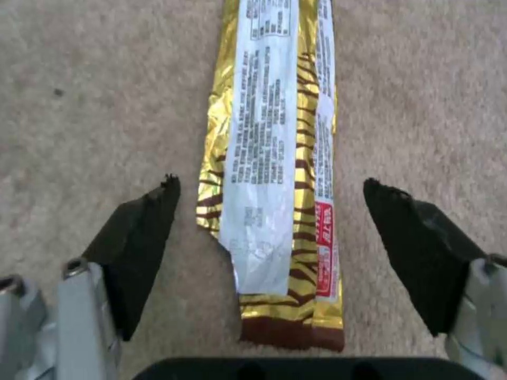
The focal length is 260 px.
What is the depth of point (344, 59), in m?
0.163
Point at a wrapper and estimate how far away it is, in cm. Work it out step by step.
Position in the image: (272, 122)
Endpoints: (200, 177), (332, 173)
Size in pixels = √((332 - 200)² + (177 - 173)²) = 132 px
True size ≈ 6.8 cm
Depth = focal length × true size / size in pixels = 260 × 6.8 / 132 = 13.4 cm
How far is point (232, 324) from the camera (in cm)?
11.9
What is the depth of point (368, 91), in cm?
16.0
